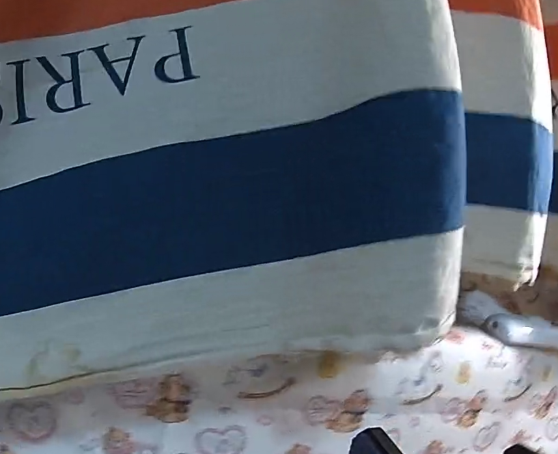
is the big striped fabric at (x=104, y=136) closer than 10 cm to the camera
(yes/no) no
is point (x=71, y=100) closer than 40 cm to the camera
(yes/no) yes
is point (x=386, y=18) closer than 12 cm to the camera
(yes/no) no
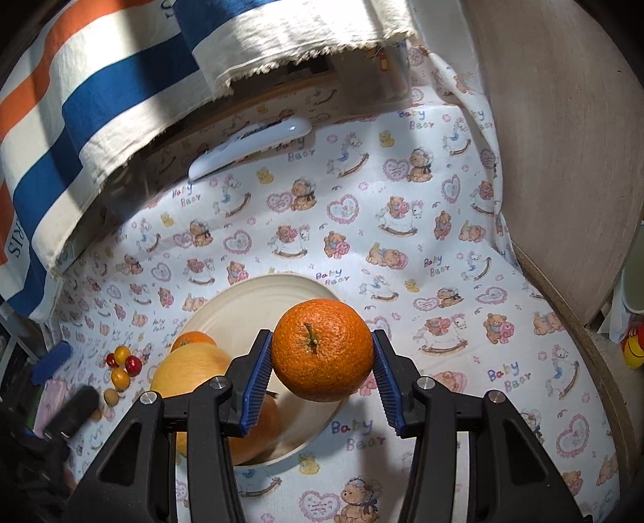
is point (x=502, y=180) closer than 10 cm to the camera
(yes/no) no
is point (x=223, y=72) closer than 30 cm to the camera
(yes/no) yes
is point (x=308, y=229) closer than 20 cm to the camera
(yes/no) no
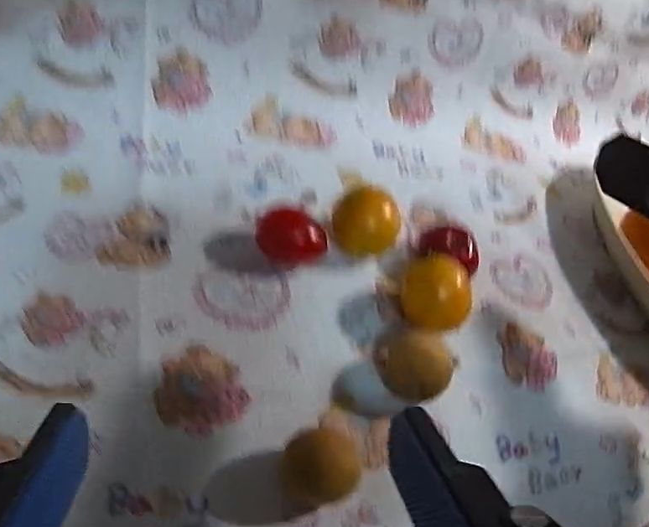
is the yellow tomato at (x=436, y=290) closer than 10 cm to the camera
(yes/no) no
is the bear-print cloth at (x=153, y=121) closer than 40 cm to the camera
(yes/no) yes
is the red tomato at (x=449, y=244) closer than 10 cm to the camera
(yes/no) no
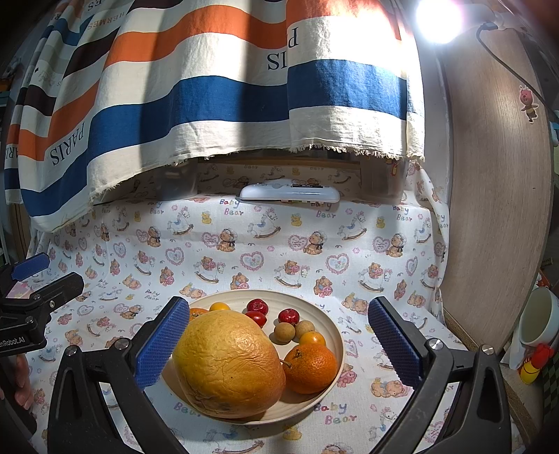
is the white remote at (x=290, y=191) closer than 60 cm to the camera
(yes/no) yes
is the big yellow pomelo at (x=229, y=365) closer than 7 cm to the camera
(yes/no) no
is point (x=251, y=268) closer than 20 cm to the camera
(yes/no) no
